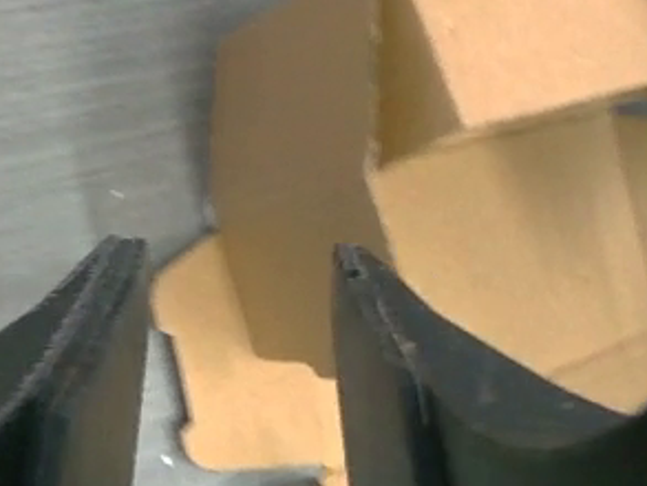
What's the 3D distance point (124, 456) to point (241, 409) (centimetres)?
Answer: 14.4 centimeters
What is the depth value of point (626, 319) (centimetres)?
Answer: 36.4 centimeters
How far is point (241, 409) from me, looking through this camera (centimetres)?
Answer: 26.6 centimeters
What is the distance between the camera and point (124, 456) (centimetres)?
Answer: 12.3 centimeters
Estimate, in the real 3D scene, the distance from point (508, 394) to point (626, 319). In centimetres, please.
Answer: 29.8 centimeters
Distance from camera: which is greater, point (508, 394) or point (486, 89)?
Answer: Point (486, 89)
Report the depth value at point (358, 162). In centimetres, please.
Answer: 20.8 centimeters
